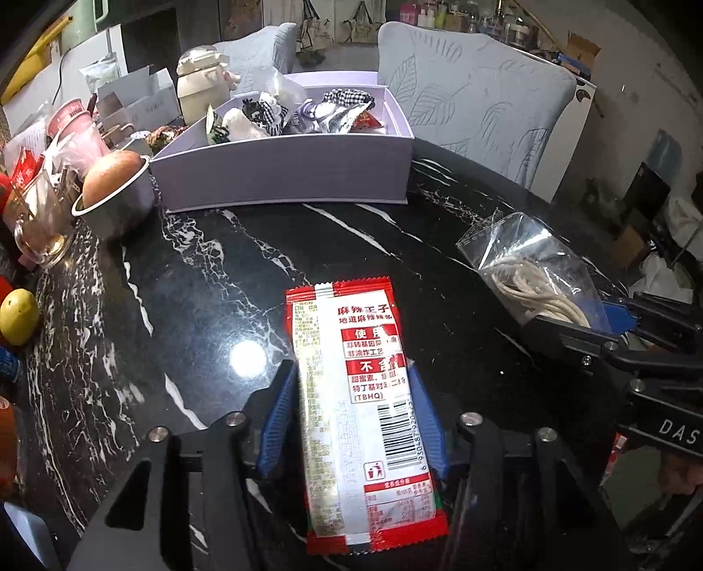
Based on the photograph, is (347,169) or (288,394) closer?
(288,394)

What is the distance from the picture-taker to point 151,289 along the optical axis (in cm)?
15.7

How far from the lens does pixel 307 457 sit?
97 millimetres

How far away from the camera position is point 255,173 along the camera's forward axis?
7.28 inches

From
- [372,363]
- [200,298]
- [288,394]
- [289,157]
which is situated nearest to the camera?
[288,394]

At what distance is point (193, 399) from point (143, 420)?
1.51 inches

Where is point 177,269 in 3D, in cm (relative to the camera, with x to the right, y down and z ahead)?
(-12.7, -2.0, 16.8)

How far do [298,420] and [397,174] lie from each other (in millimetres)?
176

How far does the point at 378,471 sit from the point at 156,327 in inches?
6.03

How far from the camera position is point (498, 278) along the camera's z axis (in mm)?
117

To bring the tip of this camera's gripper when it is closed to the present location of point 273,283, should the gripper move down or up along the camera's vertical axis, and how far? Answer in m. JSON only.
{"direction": "up", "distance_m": 0.043}

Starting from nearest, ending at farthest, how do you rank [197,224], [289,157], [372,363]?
[372,363]
[289,157]
[197,224]

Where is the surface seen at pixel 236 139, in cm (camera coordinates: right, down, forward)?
(-11.8, -16.4, 22.7)

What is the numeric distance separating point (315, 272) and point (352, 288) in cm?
3.1

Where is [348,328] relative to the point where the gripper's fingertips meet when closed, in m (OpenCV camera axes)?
(-0.001, -0.020, 0.000)

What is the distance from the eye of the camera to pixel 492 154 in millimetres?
427

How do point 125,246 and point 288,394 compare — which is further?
point 125,246

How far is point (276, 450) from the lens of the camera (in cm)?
7.0

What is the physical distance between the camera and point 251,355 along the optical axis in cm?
13.3

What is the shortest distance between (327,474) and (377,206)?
7.36 inches

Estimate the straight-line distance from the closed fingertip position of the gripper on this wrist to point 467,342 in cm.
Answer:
6.6

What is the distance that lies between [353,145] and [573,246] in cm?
22.3

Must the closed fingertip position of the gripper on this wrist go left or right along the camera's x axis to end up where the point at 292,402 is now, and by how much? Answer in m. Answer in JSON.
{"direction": "left", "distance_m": 0.023}

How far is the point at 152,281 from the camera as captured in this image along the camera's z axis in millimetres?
161

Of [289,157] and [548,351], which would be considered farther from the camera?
[289,157]

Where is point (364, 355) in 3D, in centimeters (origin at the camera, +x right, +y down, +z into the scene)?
(0.6, 2.7, 12.1)

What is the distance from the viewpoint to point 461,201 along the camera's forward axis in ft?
0.712
